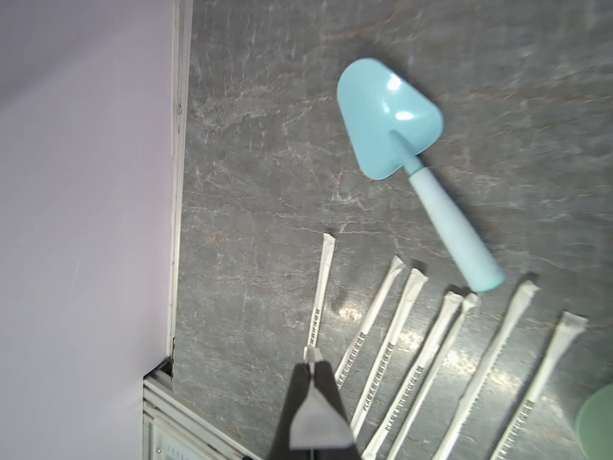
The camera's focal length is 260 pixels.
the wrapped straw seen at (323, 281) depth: 29.1 cm
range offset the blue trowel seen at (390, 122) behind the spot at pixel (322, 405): 15.5 cm
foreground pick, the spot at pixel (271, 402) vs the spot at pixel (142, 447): the spot at pixel (271, 402)
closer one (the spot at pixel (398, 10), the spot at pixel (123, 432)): the spot at pixel (398, 10)
